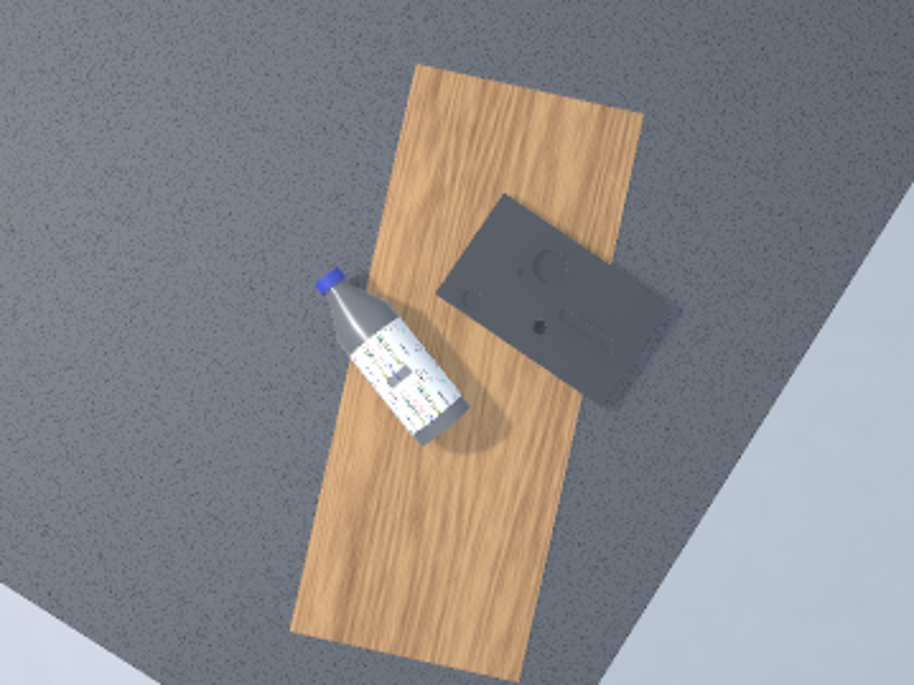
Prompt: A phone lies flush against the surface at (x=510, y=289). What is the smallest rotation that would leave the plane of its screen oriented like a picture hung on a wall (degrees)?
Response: 89

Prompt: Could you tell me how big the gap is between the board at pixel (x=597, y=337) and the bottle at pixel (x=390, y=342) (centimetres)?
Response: 4.4

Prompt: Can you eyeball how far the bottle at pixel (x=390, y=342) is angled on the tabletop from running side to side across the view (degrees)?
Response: 51

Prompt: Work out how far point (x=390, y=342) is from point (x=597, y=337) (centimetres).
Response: 21.3

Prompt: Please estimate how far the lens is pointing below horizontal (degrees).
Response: 90

